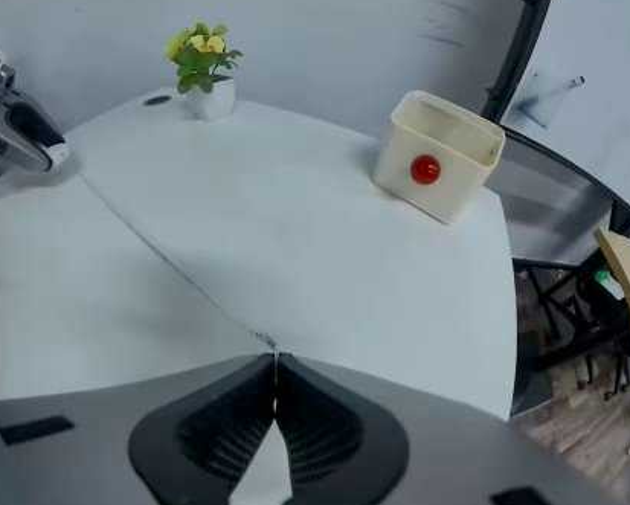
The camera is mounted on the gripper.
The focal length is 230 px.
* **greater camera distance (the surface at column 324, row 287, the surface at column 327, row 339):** surface at column 324, row 287
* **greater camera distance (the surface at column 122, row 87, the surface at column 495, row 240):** surface at column 122, row 87
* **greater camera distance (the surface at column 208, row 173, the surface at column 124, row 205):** surface at column 208, row 173
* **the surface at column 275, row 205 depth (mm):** 236
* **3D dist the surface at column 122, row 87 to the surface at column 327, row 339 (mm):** 929
